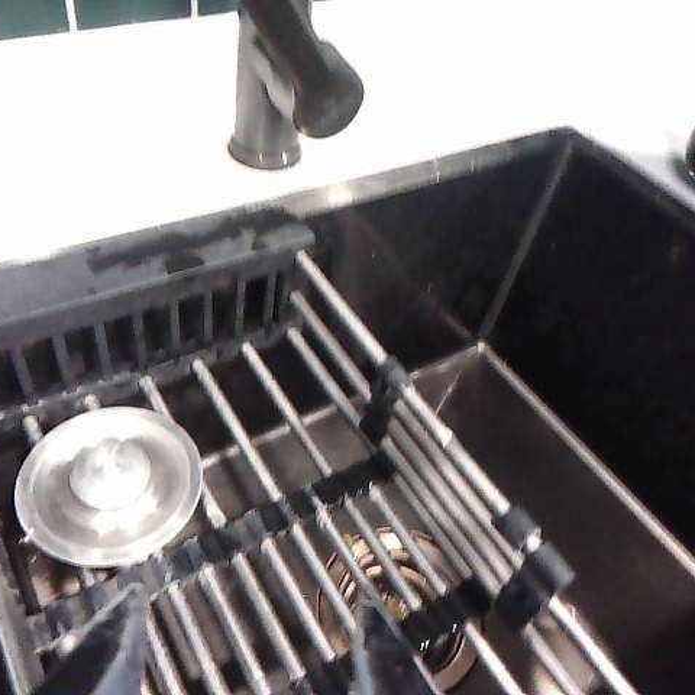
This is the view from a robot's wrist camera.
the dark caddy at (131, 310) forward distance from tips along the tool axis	237 millimeters.
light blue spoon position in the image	No light blue spoon in this image.
